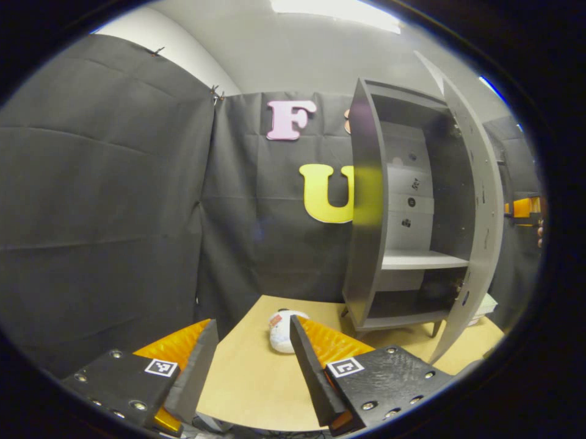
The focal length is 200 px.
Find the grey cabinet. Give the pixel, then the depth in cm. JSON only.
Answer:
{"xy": [401, 213], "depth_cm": 75.3}

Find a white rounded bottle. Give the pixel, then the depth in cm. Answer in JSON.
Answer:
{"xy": [282, 329], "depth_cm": 52.0}

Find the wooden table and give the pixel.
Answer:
(254, 390)

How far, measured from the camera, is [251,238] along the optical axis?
988mm

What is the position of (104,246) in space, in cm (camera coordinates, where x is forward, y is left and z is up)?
(42.8, 63.5, -10.8)

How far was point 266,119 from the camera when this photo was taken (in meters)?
1.050

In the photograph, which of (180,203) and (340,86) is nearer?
(180,203)

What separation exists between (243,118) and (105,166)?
0.884m

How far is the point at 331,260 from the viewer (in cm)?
95.0

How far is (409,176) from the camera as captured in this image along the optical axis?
755mm

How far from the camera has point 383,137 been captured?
2.539ft

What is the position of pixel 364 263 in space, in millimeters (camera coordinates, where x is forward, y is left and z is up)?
(574, -231, -154)

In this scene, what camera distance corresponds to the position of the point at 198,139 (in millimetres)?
934

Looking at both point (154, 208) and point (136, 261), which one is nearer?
point (136, 261)

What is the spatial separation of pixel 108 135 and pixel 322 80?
274.8 cm

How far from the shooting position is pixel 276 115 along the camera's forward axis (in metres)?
1.047

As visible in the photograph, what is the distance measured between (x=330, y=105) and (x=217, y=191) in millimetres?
951

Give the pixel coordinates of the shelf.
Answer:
[422, 260]

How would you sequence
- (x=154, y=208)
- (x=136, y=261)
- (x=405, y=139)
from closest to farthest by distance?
(x=136, y=261) < (x=154, y=208) < (x=405, y=139)

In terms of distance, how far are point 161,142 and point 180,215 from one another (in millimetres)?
422

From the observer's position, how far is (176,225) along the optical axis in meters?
0.800
